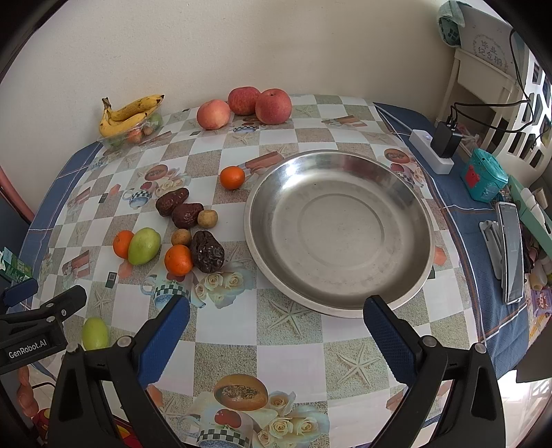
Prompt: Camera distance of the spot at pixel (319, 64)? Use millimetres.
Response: 386

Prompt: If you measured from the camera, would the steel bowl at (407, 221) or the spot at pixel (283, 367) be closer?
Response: spot at pixel (283, 367)

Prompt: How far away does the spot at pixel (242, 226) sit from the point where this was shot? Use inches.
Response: 10.4

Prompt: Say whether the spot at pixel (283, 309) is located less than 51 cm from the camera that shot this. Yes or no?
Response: Yes.

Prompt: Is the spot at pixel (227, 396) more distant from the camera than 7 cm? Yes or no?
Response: Yes.

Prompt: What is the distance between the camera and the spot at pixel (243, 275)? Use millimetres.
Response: 228

